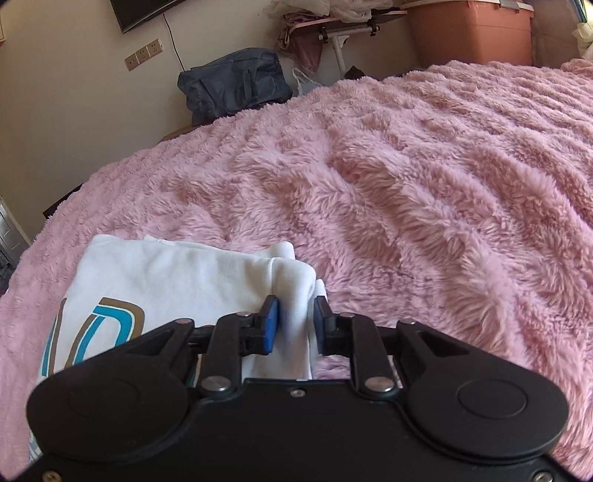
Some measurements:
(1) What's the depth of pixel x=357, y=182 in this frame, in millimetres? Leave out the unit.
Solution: 231
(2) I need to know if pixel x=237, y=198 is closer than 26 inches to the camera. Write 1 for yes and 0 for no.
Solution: 1
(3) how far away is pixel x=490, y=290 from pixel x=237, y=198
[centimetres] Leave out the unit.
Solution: 23.1
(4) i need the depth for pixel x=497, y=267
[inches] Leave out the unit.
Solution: 5.1
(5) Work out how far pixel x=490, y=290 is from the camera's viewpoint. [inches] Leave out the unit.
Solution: 4.8
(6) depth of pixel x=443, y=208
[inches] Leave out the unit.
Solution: 6.9
